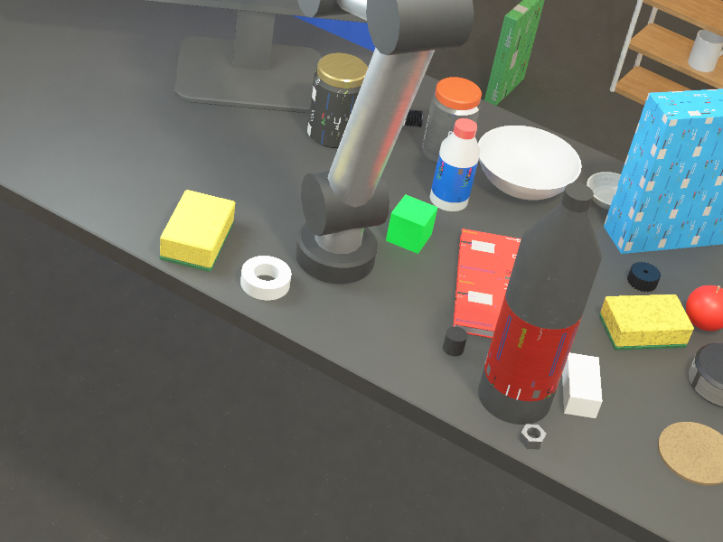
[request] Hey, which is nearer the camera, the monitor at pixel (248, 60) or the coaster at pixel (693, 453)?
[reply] The coaster.
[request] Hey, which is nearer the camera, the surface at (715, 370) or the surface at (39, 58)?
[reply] The surface at (715, 370).
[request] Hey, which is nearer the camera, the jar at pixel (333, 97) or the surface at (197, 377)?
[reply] The jar at pixel (333, 97).
